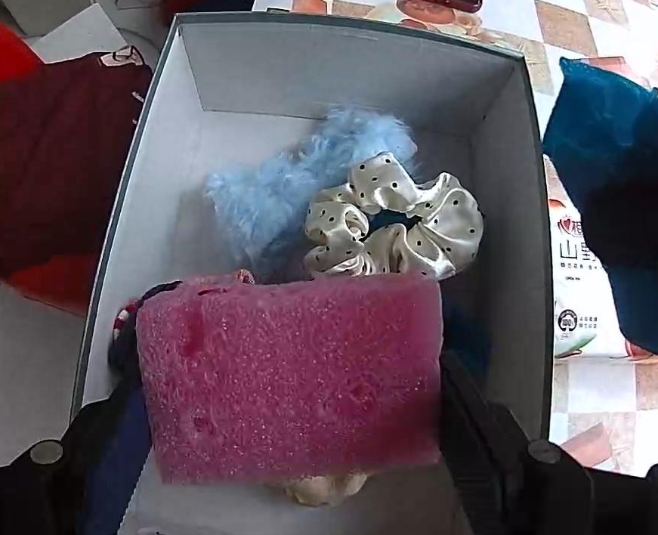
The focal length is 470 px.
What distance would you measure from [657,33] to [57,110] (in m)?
0.806

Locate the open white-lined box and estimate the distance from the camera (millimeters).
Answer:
(359,57), 257 millimeters

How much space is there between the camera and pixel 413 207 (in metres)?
0.236

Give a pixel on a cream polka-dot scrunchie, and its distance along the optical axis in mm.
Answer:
(396,221), 250 mm

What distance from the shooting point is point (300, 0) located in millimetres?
352

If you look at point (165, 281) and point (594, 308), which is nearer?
point (594, 308)

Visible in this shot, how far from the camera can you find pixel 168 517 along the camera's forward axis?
0.806 feet

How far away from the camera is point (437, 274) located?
240 mm

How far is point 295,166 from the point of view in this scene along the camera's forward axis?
277mm

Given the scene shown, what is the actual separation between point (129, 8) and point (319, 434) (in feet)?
4.136

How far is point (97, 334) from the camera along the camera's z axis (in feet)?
0.612

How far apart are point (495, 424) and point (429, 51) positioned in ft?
0.731

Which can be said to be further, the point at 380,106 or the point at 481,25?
the point at 481,25

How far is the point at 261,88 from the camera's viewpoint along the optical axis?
0.292 metres

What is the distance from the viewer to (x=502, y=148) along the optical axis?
0.876 feet

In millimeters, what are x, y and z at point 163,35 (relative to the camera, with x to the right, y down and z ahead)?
(-396, -561, 975)

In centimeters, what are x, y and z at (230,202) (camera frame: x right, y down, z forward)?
(-5.5, -3.6, 25.5)

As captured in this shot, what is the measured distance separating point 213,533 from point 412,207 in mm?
220

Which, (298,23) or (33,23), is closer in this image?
(298,23)
